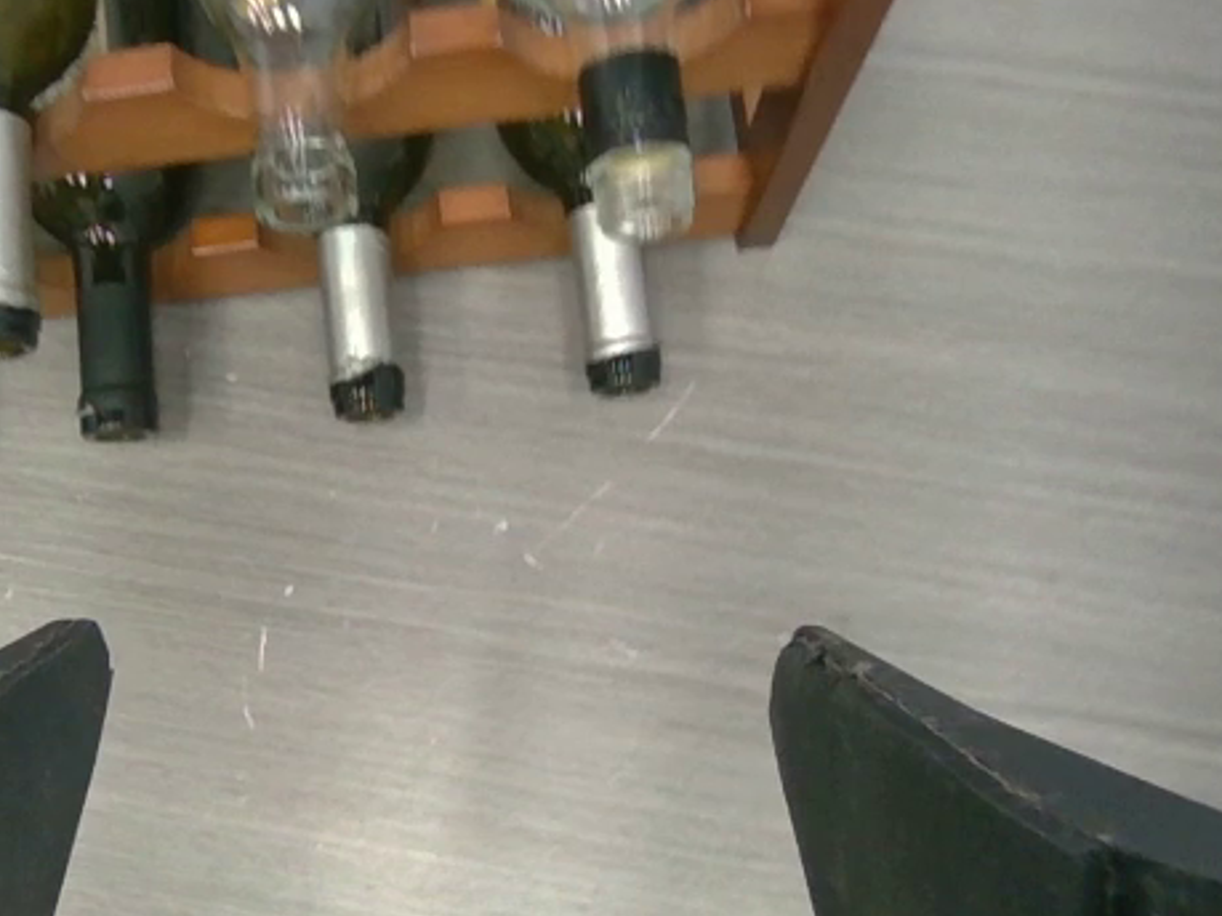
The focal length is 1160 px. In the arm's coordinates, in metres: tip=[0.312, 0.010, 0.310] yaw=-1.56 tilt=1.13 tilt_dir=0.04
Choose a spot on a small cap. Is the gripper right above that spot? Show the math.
Small cap: pixel (368, 398)
Spot straight below the gripper: (483, 746)
Offset right in the image ≈ -0.041 m
Offset up in the image ≈ 0.124 m
Image right, in the arm's axes = (cos(yaw), sin(yaw)) = (cos(-1.56), sin(-1.56)) = (0.011, -1.000)
Image up, in the arm's axes = (-sin(yaw), cos(yaw)) = (1.000, 0.011)
Move = offset right * image right + offset up * image up = -0.041 * (0.011, -1.000) + 0.124 * (1.000, 0.011) = (0.124, 0.042) m
Goal = tip + move = (0.312, 0.010) + (0.124, 0.042) = (0.436, 0.052) m
Distance to move = sqrt(0.124^2 + 0.042^2) = 0.131 m
Lined up (within 0.02 m)? 0.131 >= 0.02, so no
